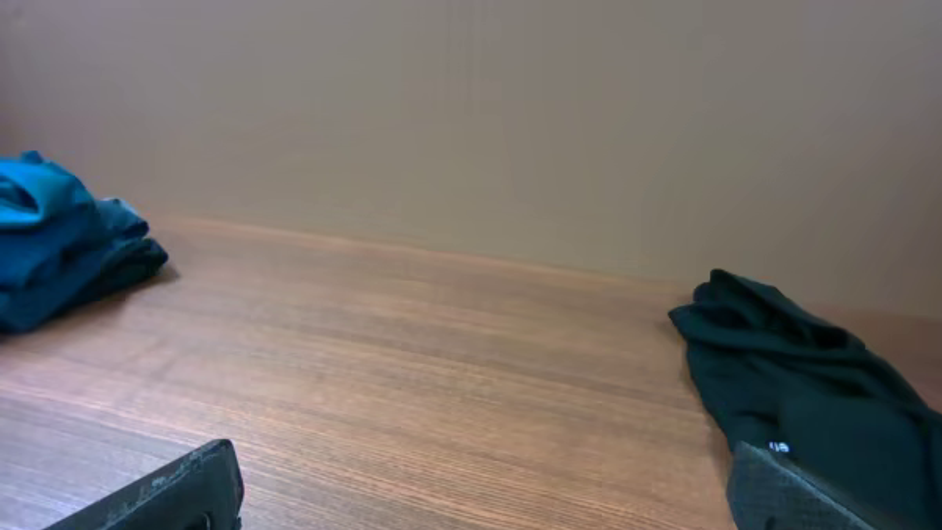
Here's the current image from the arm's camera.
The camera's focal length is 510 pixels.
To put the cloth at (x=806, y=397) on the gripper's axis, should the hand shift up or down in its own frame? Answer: down
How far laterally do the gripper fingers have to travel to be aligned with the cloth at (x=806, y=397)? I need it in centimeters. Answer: right: 22
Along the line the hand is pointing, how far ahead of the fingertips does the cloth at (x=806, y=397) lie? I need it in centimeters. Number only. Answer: 22
